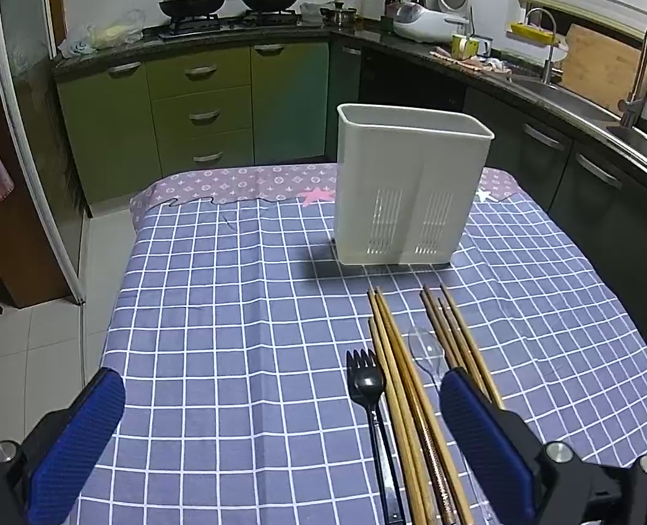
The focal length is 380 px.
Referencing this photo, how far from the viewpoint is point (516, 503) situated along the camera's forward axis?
2.45 inches

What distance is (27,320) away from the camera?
44.70 inches

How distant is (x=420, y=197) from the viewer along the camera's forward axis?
355mm

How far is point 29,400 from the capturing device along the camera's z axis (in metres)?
0.899

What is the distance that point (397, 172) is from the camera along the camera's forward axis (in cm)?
33.4

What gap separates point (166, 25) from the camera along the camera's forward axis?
63.46 inches

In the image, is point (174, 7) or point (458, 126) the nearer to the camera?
point (458, 126)

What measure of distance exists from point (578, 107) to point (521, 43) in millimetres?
583

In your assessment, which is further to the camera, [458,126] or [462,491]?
[458,126]

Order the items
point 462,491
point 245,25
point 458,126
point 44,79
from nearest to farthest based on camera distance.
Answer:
point 462,491, point 458,126, point 44,79, point 245,25

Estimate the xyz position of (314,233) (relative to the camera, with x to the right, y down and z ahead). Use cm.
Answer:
(-1.0, -3.4, 44.6)

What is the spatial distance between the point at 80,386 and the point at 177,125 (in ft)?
3.912

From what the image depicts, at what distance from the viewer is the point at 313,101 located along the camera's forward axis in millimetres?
1809

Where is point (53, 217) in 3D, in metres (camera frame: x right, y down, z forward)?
(-0.942, -0.166, 1.088)

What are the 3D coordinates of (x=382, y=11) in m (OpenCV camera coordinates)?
(0.374, -1.420, 1.807)

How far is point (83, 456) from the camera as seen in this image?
7.2cm

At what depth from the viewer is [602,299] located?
39.4cm

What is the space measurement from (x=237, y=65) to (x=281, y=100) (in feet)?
0.969

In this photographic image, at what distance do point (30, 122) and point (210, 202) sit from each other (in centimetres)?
98.7

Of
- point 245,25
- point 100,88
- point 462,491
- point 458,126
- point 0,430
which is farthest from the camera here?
point 245,25

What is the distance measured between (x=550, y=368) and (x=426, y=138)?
24.8 cm

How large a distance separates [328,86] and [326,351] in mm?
1737

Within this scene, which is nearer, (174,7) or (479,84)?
(479,84)
